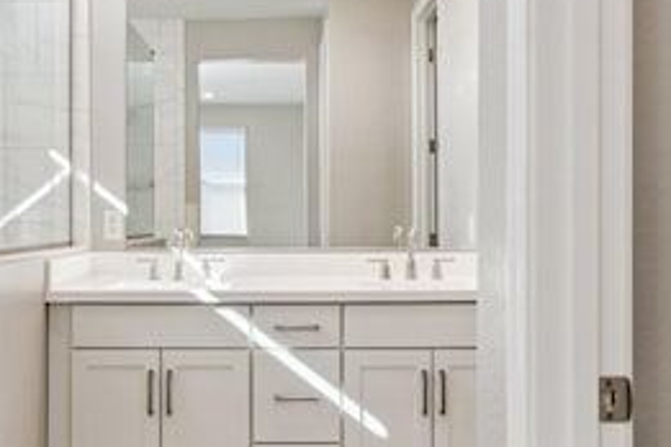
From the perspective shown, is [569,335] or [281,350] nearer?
[569,335]

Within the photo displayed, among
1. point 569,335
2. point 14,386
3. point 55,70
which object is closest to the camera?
point 569,335

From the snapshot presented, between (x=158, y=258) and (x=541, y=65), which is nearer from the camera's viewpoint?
(x=541, y=65)

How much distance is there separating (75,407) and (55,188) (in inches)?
30.8

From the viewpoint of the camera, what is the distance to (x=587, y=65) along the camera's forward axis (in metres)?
0.97

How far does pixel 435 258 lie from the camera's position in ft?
11.2

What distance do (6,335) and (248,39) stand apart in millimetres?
1504

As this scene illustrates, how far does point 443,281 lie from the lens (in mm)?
3319

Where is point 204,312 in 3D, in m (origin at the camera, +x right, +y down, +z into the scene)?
(-0.43, 0.29, 2.90)

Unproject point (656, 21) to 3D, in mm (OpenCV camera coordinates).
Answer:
(353, -223, 1019)

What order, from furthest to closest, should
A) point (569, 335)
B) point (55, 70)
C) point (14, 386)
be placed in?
point (55, 70) → point (14, 386) → point (569, 335)

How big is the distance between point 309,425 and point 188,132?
1.21 metres

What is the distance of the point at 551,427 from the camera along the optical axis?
97 centimetres

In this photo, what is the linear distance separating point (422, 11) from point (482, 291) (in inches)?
93.9

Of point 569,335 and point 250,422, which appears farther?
point 250,422

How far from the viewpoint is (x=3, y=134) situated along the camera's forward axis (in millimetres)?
2647

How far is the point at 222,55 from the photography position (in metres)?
3.42

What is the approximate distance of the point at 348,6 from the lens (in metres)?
3.44

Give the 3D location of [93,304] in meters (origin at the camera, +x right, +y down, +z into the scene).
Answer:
(-0.79, 0.26, 2.89)

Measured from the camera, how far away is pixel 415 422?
9.60 ft

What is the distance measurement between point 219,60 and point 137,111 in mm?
368

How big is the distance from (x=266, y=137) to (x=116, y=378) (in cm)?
107

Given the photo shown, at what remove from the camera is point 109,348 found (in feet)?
9.48
